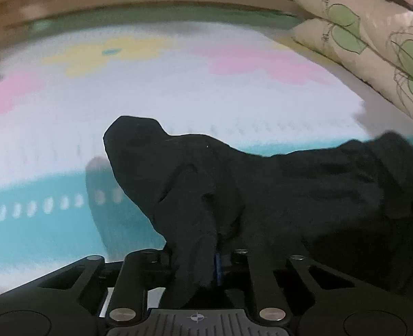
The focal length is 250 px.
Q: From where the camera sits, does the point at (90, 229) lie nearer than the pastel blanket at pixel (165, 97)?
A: yes
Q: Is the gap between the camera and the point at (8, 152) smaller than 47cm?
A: yes
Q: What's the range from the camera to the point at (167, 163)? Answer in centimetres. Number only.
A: 16.8
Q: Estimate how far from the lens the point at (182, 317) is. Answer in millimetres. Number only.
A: 60
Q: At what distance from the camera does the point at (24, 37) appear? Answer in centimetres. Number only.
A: 73.9
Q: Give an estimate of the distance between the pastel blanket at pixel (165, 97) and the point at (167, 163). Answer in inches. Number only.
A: 9.5
